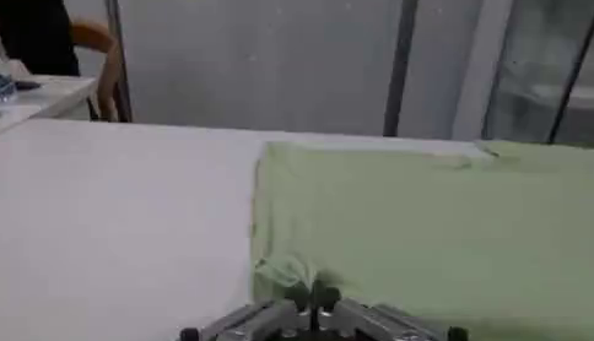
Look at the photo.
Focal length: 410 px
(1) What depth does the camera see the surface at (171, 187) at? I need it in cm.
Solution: Somewhere near 45.7 centimetres.
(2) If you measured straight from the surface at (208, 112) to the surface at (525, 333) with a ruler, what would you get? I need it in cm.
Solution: Straight line: 176.1 centimetres.
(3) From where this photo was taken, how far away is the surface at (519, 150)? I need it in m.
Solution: Roughly 0.625 metres from the viewpoint.
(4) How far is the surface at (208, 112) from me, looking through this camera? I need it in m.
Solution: Roughly 1.904 metres.
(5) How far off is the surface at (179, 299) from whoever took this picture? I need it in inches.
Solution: Its depth is about 11.8 inches.
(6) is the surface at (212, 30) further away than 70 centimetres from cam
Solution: yes
